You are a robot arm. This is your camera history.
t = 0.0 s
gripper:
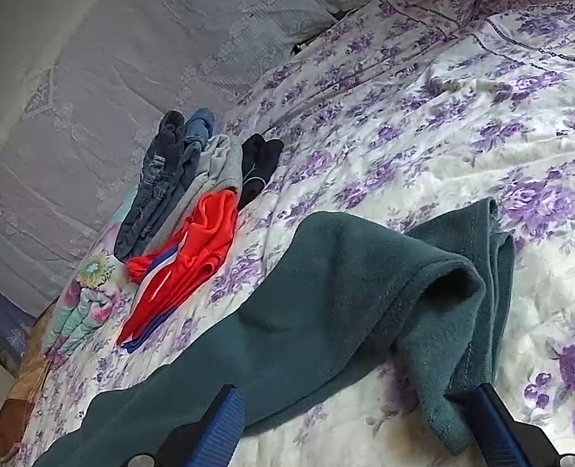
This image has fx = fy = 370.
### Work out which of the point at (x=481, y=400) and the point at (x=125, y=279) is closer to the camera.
the point at (x=481, y=400)

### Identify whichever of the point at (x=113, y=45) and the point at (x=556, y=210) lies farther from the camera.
the point at (x=113, y=45)

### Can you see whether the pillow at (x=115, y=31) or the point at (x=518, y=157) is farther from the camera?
the pillow at (x=115, y=31)

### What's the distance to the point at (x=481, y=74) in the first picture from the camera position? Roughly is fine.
approximately 0.34 metres

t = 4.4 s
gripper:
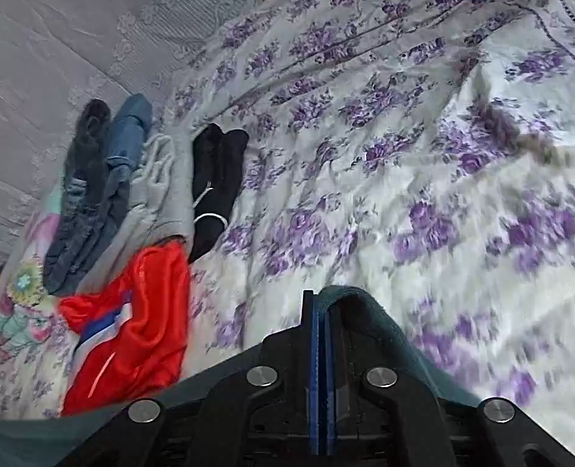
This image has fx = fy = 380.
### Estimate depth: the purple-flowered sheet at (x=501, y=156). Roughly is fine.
approximately 0.21 metres

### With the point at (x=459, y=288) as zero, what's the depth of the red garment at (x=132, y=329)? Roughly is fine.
approximately 0.11 metres

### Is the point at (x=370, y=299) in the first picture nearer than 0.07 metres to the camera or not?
no

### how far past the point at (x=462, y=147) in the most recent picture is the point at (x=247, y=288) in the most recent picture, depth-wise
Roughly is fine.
approximately 0.07 metres

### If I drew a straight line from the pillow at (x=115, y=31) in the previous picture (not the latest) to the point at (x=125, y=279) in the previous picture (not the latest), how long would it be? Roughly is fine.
approximately 0.63 metres

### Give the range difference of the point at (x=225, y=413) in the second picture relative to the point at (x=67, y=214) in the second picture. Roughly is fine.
approximately -0.30 metres

